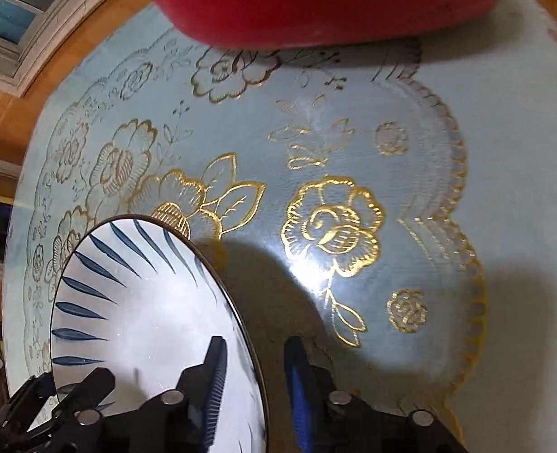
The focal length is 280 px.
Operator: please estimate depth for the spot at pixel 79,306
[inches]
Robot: approx. 5.9 inches
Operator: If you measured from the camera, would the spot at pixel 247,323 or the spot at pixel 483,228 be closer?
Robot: the spot at pixel 483,228
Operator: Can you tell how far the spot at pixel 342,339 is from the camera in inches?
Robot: approx. 4.9 inches
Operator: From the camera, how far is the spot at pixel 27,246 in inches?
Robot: approx. 12.5 inches
